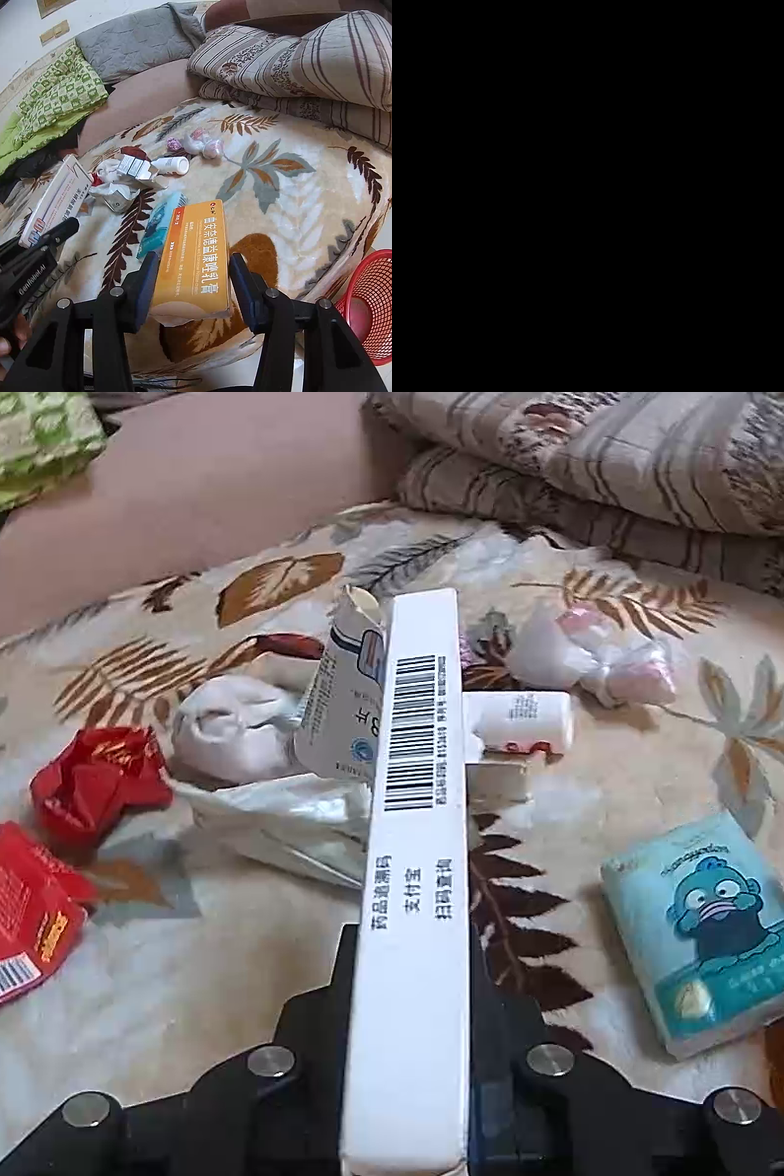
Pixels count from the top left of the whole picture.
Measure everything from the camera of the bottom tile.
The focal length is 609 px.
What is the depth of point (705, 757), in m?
0.281
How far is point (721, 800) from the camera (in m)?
0.256
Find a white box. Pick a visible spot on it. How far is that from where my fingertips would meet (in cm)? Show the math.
Where the fingertips would meet: pixel (410, 944), depth: about 13.1 cm
White box: pixel (416, 839), depth: about 8.8 cm
Ahead = object depth - fingertip depth = 8.8 - 13.1 = -4.3 cm
Right of the fingertips: about 0.1 cm
Down from the fingertips: about -2.7 cm
Straight-line distance = sqrt(ahead^2 + right^2 + down^2) = sqrt((-4.3)^2 + 0.1^2 + (-2.7)^2) = 5.1 cm
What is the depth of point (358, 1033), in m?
0.071
